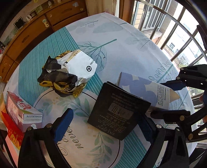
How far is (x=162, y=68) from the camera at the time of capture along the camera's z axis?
0.137m

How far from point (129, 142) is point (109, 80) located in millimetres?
110

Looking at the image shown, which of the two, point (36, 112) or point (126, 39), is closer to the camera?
point (36, 112)

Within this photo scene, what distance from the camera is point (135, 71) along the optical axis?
13.6 centimetres

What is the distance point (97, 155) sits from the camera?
98mm

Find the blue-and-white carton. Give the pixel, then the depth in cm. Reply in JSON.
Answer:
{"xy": [143, 90], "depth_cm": 9.0}

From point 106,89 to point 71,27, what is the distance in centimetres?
24.9

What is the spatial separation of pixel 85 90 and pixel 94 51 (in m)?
0.083

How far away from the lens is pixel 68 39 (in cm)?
17.0

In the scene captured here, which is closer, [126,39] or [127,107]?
[127,107]

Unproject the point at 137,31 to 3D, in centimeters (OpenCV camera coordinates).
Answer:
(9.8, -16.1, 17.1)

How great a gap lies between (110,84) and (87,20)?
0.265 m

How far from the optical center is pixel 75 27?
0.613 feet

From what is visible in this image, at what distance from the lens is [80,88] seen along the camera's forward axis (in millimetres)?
110

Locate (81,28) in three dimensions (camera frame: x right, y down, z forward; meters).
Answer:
(-0.065, -0.175, 0.182)

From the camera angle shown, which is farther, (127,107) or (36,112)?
(36,112)

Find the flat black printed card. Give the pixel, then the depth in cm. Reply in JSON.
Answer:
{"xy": [118, 112], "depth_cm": 8.3}

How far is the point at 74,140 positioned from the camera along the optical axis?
0.106 meters

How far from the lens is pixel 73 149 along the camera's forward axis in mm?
101
